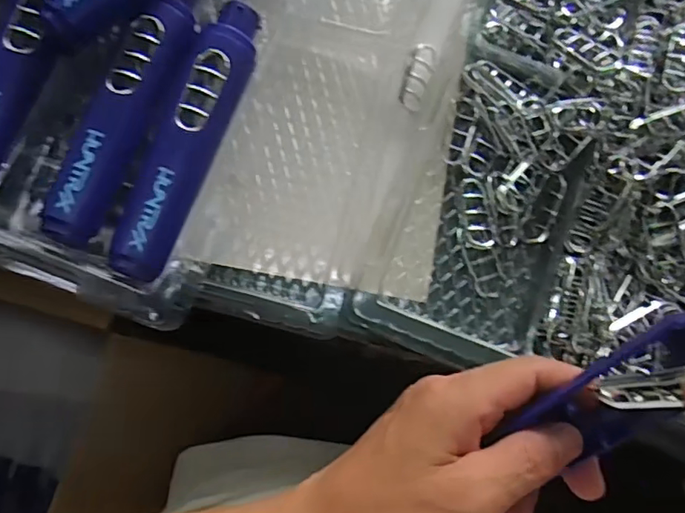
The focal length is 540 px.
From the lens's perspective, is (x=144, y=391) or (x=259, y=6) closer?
(x=259, y=6)

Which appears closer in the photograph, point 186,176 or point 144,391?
point 186,176

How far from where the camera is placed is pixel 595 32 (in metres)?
0.395

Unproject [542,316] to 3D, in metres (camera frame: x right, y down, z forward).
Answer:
(0.134, 0.040, 0.361)

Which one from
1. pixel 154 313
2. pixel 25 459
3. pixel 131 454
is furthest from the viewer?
pixel 25 459

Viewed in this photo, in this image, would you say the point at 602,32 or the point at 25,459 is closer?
the point at 602,32

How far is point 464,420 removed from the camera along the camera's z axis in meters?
0.238

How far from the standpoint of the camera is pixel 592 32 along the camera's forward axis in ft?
1.300

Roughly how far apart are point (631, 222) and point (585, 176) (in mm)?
42

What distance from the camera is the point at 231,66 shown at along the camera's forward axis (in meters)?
0.310

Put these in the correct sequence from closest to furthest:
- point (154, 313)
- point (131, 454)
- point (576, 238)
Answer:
point (154, 313), point (576, 238), point (131, 454)

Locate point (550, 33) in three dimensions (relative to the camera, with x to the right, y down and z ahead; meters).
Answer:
(0.153, -0.164, 0.396)

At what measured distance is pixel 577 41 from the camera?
0.386 meters

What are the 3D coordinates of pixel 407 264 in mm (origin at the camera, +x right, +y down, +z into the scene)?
(45, 5, 373)

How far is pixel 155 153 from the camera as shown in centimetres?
29.6

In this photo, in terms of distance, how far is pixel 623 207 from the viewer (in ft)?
1.156

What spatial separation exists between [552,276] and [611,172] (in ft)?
0.260

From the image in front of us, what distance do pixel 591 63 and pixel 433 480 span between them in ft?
1.004

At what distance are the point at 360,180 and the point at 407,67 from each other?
91mm

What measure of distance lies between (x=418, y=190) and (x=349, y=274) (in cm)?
7.6

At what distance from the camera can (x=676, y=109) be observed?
1.167 feet

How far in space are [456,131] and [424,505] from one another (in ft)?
0.863

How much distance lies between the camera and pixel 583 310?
1.156 ft
